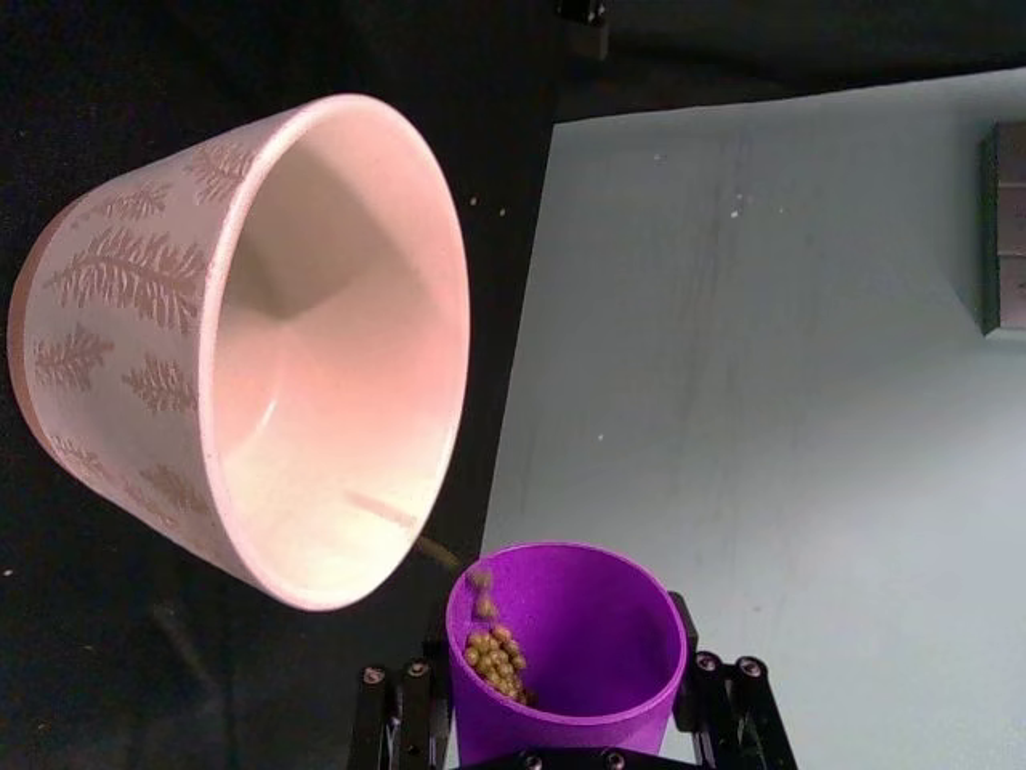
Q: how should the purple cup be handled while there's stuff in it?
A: keep a steady grip on its sides and tilt it slowly so the little balls don't spill where you don't want them.
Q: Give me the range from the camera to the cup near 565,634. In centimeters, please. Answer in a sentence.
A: The cup near 565,634 is at a depth of 16.4 cm.
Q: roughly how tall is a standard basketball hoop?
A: the rim is 10 feet off the ground, about 3 metres.
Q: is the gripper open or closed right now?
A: closed around the purple cup
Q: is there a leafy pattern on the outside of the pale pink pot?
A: yes, it has a fern-like leaf pattern on its outside.
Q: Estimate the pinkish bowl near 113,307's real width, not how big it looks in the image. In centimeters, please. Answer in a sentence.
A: To fit around the pinkish bowl near 113,307, the fingers should spread 13.4 cm.
